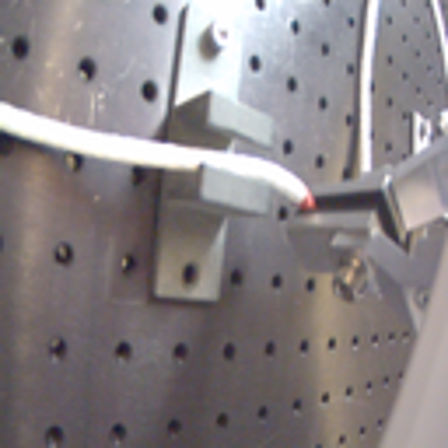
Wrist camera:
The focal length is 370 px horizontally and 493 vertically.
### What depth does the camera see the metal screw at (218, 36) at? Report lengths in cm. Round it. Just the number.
14

